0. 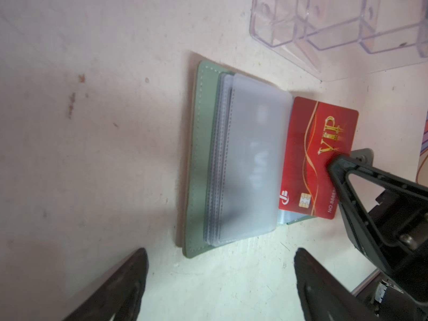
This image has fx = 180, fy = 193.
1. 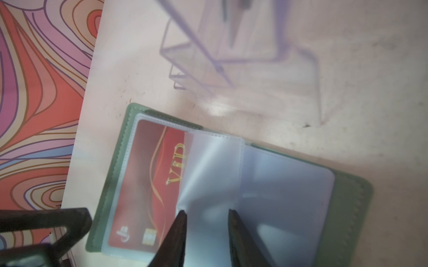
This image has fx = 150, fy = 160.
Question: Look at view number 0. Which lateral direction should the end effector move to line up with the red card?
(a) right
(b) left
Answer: (a) right

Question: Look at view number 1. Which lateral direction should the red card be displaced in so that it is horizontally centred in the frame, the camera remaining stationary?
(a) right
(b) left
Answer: (a) right

